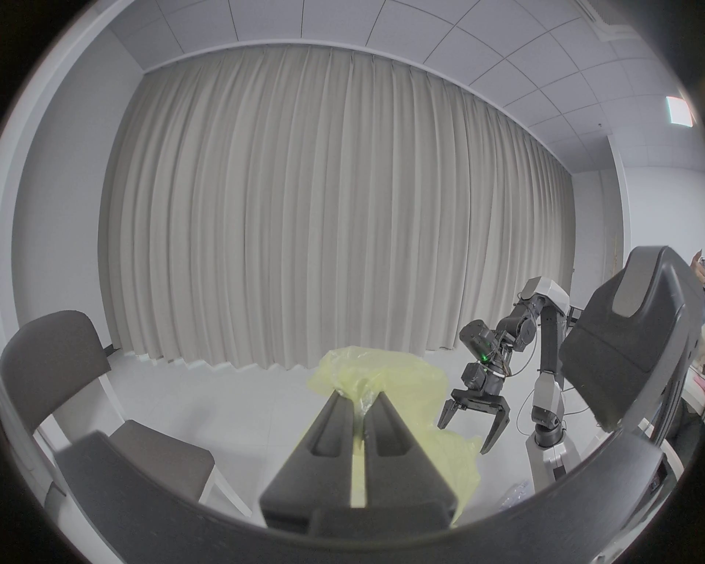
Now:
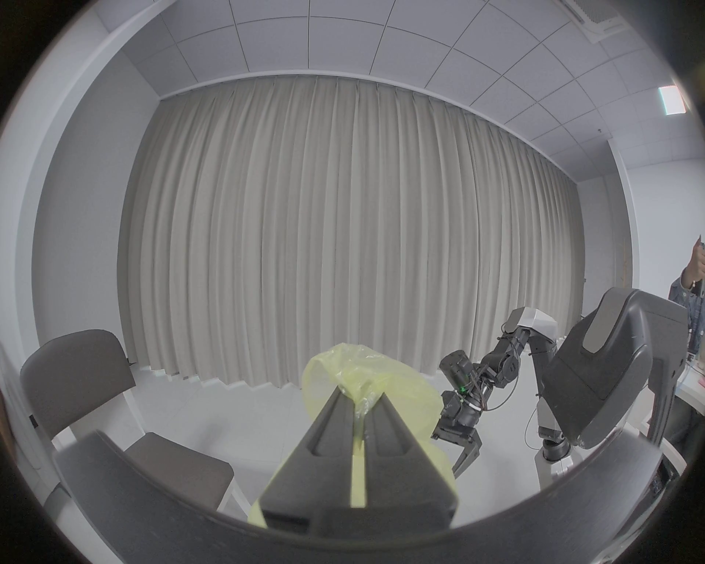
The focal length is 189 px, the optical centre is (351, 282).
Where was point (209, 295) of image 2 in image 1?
[191, 274]
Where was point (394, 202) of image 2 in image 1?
[386, 177]
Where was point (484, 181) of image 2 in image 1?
[479, 163]
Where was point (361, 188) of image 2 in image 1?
[352, 162]
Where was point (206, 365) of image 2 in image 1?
[190, 347]
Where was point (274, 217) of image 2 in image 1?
[259, 190]
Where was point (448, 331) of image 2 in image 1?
[436, 309]
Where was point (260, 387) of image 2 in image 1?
[246, 369]
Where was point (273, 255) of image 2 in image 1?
[258, 230]
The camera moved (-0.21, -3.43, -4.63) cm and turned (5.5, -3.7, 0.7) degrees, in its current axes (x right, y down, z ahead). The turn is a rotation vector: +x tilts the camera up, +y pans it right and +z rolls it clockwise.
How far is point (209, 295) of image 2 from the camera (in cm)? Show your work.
Same point in image 1: (191, 274)
Lens distortion: too large to triangulate
Estimated depth ≈ 127.5 cm
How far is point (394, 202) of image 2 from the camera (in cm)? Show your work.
Same point in image 1: (386, 177)
Lens distortion: too large to triangulate
Estimated depth ≈ 134.9 cm
